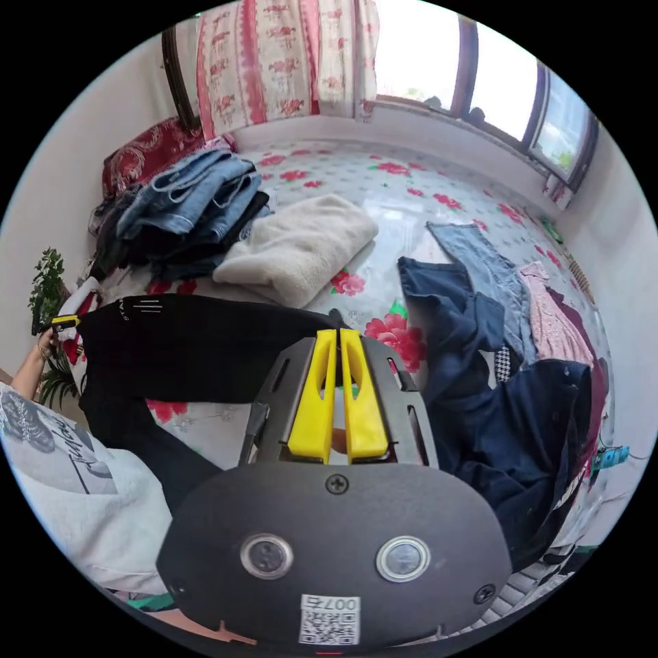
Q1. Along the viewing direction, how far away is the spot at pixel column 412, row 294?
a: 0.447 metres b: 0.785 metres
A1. a

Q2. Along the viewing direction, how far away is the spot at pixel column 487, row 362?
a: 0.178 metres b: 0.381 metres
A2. b

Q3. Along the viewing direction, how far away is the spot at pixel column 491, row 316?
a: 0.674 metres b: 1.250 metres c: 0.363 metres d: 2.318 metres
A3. c

